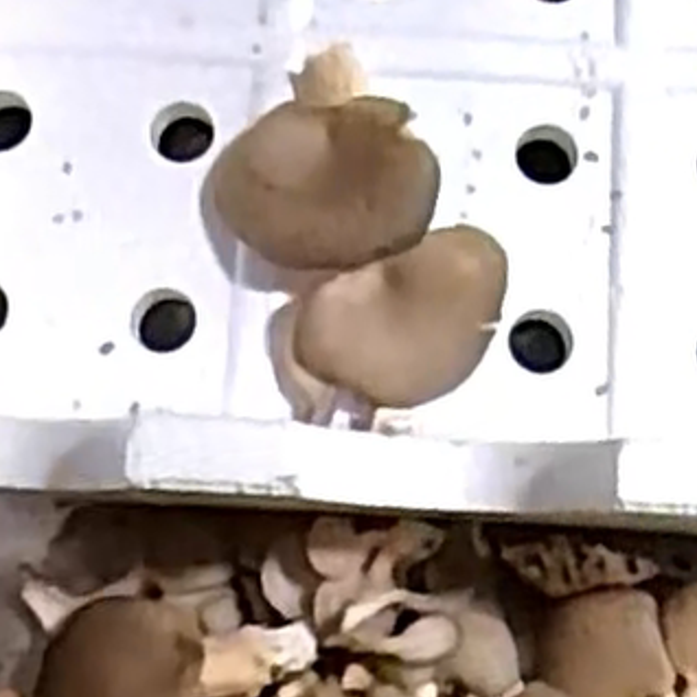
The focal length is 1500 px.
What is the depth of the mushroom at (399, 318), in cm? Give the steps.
Edge pixels: (293, 362), (507, 263)
Real size ≈ 10.2 cm
Size in pixels = √((507 - 293)² + (362 - 263)²) = 236 px
Depth = focal length × real size / size in pixels = 1500 × 10.2 / 236 = 64.8 cm
